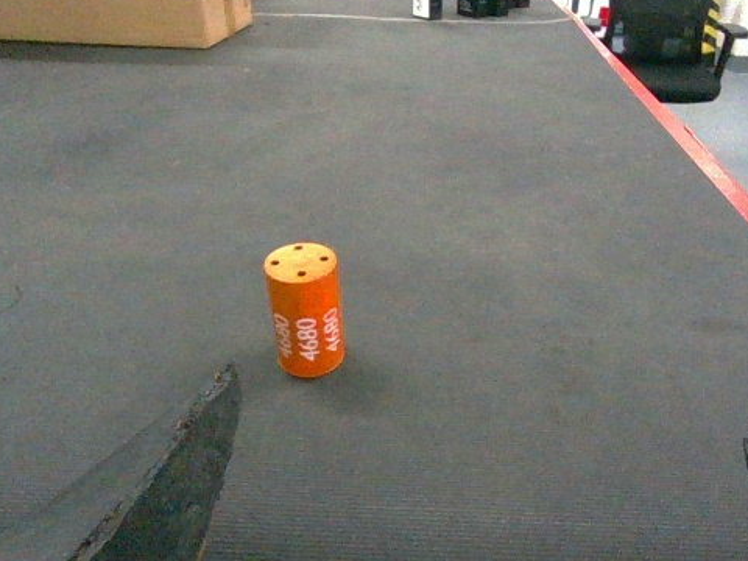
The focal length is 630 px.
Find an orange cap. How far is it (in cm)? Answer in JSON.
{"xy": [301, 270], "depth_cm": 38.7}
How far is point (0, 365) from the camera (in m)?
0.425
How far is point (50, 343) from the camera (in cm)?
44.4
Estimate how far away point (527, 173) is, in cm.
73.1
